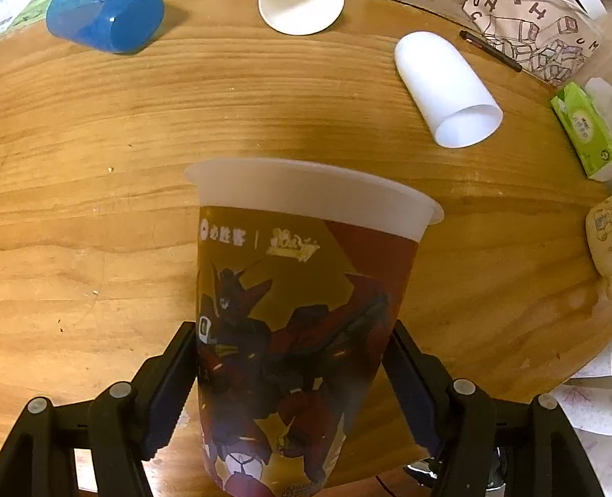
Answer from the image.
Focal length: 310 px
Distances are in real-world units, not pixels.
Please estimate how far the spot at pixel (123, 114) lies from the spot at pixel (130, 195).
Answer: 66 millimeters
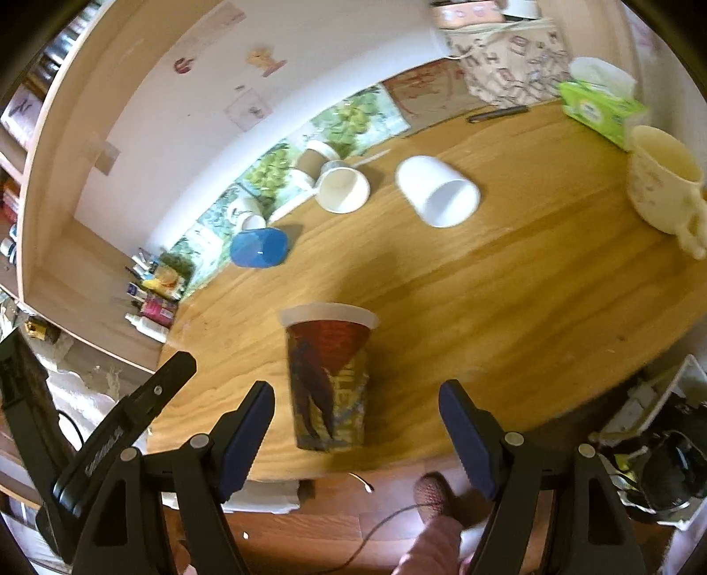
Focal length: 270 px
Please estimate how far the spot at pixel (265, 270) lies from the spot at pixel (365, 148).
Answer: 298 millimeters
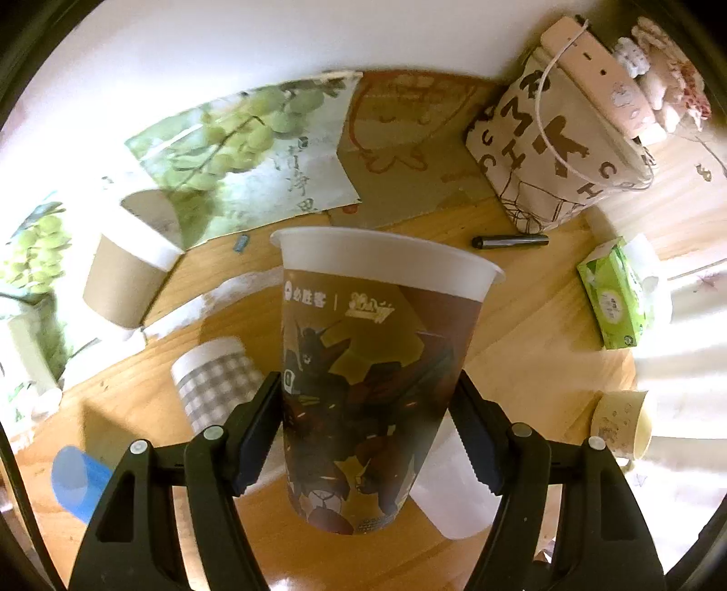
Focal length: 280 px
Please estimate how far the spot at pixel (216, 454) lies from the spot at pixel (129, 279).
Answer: 139 millimeters
